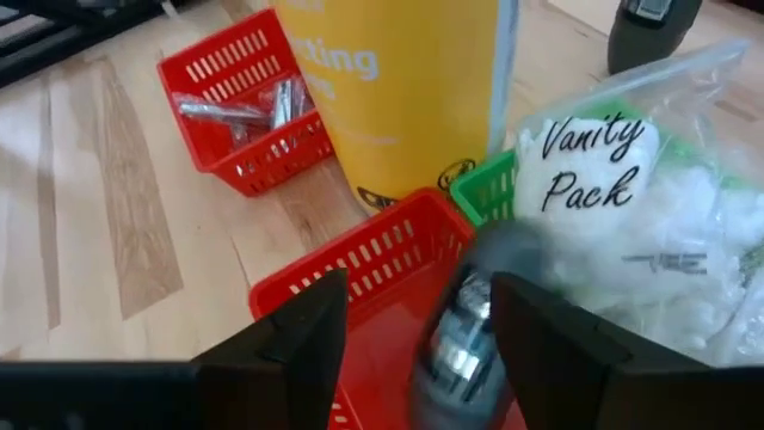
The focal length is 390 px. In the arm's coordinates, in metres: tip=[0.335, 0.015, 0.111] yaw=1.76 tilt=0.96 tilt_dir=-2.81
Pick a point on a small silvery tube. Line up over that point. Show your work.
Small silvery tube: at (283, 104)
Going straight down, the gripper lands at: (433, 329)
Gap right in the picture ≈ -0.115 m
Gap up in the picture ≈ 0.209 m
Picture right, in the arm's axes = (cos(yaw), sin(yaw)) = (cos(1.76), sin(1.76)) = (-0.188, 0.982)
Picture up, in the arm's axes = (-sin(yaw), cos(yaw)) = (-0.982, -0.188)
Move = gap right · picture right + gap up · picture up = -0.115 · (-0.188, 0.982) + 0.209 · (-0.982, -0.188) = (-0.184, -0.152) m
Target = tip + move = (0.335, 0.015) + (-0.184, -0.152) = (0.151, -0.137) m
Distance to move = √((-0.184)² + (-0.152)²) = 0.239 m
Lined up already (within 0.02 m)? 0.239 ≥ 0.02, so no
